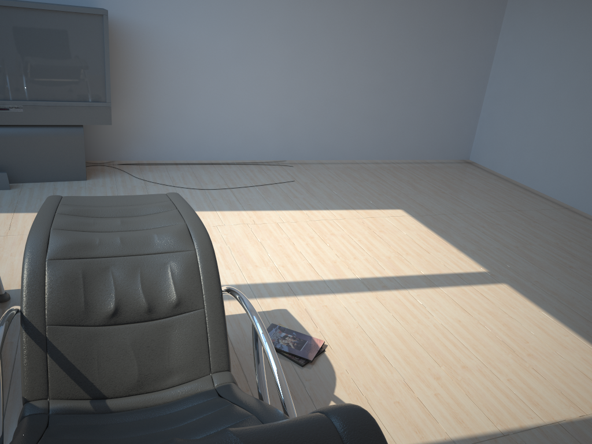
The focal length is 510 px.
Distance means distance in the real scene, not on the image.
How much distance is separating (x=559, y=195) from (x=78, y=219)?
492 centimetres

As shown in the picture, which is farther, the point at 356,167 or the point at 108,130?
the point at 356,167

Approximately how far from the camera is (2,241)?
11.1ft

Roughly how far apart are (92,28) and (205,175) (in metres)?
1.63

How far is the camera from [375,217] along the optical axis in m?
4.53

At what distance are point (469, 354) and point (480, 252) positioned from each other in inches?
57.5

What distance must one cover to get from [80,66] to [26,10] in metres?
0.54

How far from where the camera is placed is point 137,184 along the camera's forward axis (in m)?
4.65

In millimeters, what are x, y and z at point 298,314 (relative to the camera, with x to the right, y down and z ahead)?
(15, 533, 2964)

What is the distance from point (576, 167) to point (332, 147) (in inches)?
100.0

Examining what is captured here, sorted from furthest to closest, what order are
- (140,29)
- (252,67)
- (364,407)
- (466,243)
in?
(252,67), (140,29), (466,243), (364,407)

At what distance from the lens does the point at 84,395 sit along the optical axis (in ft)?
5.67

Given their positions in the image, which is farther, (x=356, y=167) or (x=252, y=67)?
(x=356, y=167)

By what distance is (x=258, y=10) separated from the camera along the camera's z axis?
16.4ft

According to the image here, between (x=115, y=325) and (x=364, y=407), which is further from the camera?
(x=364, y=407)

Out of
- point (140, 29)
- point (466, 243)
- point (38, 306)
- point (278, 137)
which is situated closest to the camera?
point (38, 306)

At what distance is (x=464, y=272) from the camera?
3693mm

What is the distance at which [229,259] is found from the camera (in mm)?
3502

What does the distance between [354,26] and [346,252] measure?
9.24ft

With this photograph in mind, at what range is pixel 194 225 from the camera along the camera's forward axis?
2.22 meters

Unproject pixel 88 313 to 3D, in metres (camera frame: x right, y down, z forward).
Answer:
(-0.75, 0.33, 1.85)

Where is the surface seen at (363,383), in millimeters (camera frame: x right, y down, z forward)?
(327, 777, 2465)

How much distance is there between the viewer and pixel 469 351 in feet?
9.20
